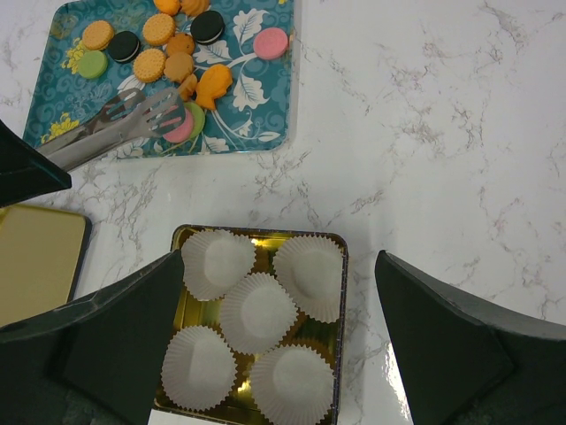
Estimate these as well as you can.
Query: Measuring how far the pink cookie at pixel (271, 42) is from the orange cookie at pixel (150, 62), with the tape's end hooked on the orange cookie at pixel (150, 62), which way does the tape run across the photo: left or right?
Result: right
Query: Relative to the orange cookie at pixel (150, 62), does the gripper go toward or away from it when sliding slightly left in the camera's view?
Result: toward
